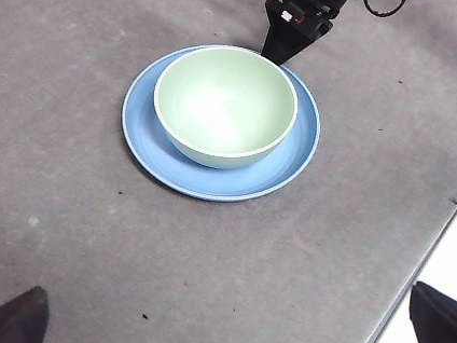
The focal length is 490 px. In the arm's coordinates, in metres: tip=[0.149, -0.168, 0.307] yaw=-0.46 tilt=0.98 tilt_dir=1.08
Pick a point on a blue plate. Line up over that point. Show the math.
Blue plate: pixel (181, 174)
Where the gripper would land: below the image
Offset right in the image ≈ -0.038 m
Offset up in the image ≈ 0.234 m
Image right, in the arm's axes = (cos(yaw), sin(yaw)) = (cos(-0.46), sin(-0.46)) = (0.896, -0.444)
Image up, in the arm's axes = (-sin(yaw), cos(yaw)) = (0.444, 0.896)
Move = offset right × image right + offset up × image up = -0.038 × (0.896, -0.444) + 0.234 × (0.444, 0.896) = (0.070, 0.227) m
Target = tip + move = (0.149, -0.168) + (0.070, 0.227) = (0.219, 0.059) m
Distance to move = √(0.070² + 0.227²) = 0.238 m
Lined up already (within 0.02 m)? 0.238 ≥ 0.02, so no
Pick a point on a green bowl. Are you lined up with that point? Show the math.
Green bowl: pixel (224, 99)
Where the gripper would land: below the image
Offset right in the image ≈ 0.003 m
Offset up in the image ≈ 0.330 m
Image right, in the arm's axes = (cos(yaw), sin(yaw)) = (cos(-0.46), sin(-0.46)) = (0.896, -0.444)
Image up, in the arm's axes = (-sin(yaw), cos(yaw)) = (0.444, 0.896)
Move = offset right × image right + offset up × image up = 0.003 × (0.896, -0.444) + 0.330 × (0.444, 0.896) = (0.149, 0.294) m
Target = tip + move = (0.149, -0.168) + (0.149, 0.294) = (0.298, 0.126) m
Distance to move = √(0.149² + 0.294²) = 0.330 m
Lined up (within 0.02 m)? 0.330 ≥ 0.02, so no
